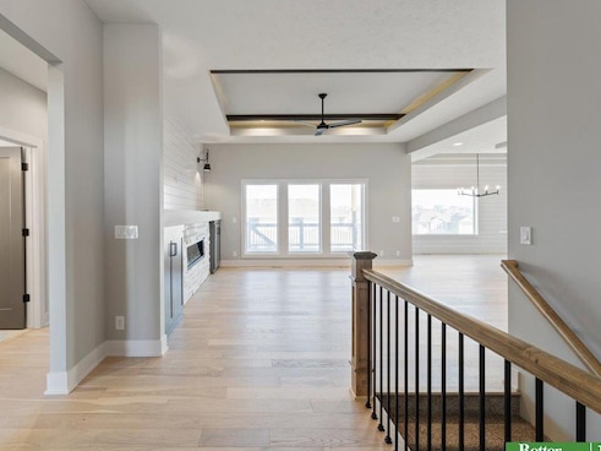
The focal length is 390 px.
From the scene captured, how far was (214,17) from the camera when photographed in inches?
124

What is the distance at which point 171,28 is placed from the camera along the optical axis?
3.30 metres

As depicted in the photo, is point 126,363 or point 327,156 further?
point 327,156

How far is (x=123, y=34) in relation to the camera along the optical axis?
10.4 feet

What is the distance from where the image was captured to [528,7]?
276cm

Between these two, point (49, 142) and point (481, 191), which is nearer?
point (49, 142)

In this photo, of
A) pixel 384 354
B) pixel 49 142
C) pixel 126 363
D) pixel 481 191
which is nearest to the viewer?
pixel 49 142

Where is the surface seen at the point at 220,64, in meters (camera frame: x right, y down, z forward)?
(-0.87, -1.75, 4.10)

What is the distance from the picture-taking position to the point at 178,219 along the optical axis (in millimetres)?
4214

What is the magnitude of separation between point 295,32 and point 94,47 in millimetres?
1726

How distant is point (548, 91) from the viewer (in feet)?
8.57

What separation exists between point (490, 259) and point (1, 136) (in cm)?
1069

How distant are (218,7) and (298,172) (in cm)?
603

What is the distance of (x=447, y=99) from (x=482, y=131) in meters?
1.29

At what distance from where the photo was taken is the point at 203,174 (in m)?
8.66

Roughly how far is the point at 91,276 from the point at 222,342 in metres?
1.38

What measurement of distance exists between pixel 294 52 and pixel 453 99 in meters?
2.93

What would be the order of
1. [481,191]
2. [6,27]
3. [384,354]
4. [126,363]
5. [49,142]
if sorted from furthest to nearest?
[481,191], [384,354], [126,363], [49,142], [6,27]

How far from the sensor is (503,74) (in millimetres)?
4821

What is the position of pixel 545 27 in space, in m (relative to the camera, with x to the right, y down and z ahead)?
(1.56, -1.27, 2.62)

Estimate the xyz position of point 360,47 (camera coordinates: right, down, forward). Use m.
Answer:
(0.58, -1.75, 3.84)

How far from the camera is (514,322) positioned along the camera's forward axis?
296 centimetres
